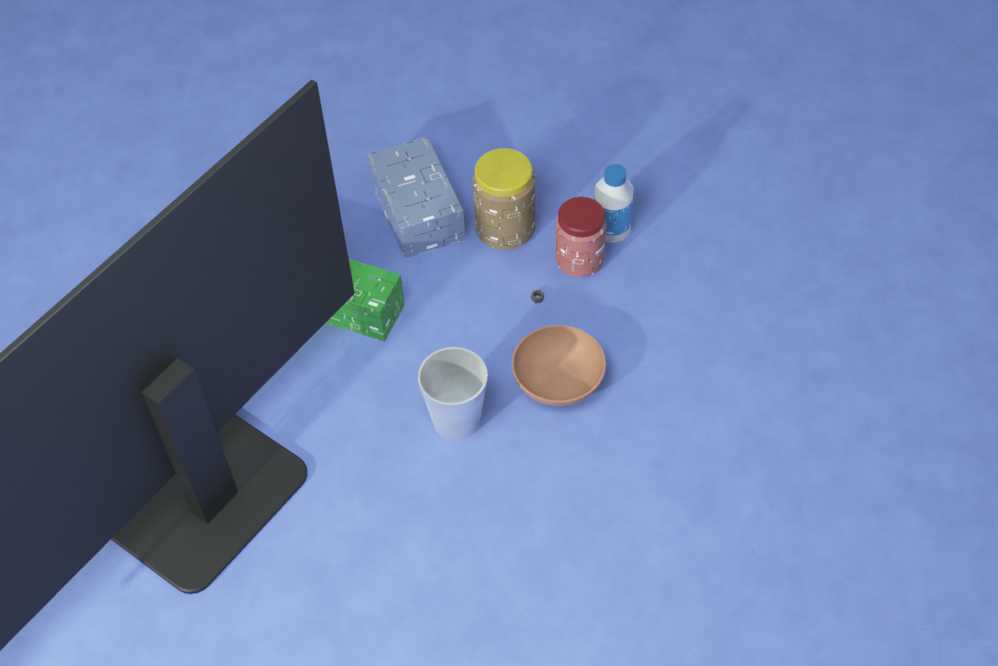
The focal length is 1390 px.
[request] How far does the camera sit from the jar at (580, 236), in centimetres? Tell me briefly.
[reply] Depth: 184 cm.
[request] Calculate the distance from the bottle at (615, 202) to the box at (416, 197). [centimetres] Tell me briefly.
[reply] Roughly 27 cm in a straight line.
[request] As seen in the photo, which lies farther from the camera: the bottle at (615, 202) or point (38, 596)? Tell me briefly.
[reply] The farther one is the bottle at (615, 202).
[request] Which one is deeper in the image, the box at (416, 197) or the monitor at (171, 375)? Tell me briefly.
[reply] The box, it's more distant.
